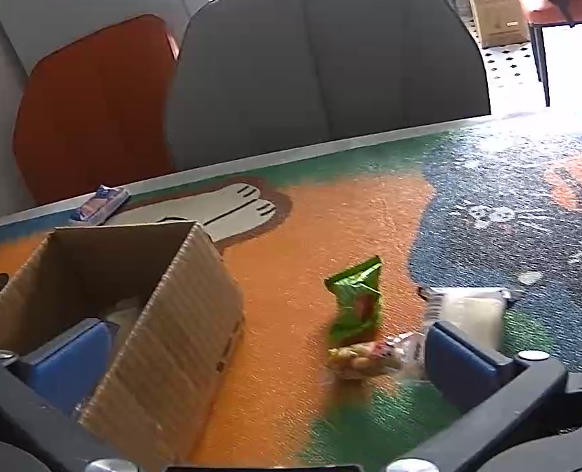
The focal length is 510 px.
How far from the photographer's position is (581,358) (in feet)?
0.896

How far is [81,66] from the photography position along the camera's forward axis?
0.960 metres

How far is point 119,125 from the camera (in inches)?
38.50

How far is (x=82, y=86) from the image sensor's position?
96.6 centimetres

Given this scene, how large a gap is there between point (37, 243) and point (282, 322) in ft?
1.338

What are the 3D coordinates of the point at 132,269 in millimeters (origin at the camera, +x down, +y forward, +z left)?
(27, 386, 123)

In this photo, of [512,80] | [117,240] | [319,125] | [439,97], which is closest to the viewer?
[117,240]

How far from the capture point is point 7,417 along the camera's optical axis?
66mm

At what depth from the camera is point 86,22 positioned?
986mm

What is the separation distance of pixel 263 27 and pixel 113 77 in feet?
1.278

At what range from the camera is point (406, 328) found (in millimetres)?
341

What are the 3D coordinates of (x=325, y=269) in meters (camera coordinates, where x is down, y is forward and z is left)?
(0.028, 0.415, -0.028)

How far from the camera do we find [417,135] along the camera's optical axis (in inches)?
21.00

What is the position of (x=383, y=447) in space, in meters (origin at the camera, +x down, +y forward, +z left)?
(0.123, 0.278, -0.054)

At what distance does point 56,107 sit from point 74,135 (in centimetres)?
7.6

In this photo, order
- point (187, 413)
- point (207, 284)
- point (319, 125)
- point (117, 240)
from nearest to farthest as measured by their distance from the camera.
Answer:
1. point (187, 413)
2. point (207, 284)
3. point (117, 240)
4. point (319, 125)

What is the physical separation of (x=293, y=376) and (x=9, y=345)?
21.5cm

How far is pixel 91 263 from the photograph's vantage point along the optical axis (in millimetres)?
401

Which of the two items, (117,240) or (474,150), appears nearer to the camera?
(117,240)

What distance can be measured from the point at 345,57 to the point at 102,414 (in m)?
0.606

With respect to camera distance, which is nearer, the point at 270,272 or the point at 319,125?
the point at 270,272

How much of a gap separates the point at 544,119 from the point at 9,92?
114.2 cm

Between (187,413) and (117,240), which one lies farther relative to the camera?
(117,240)
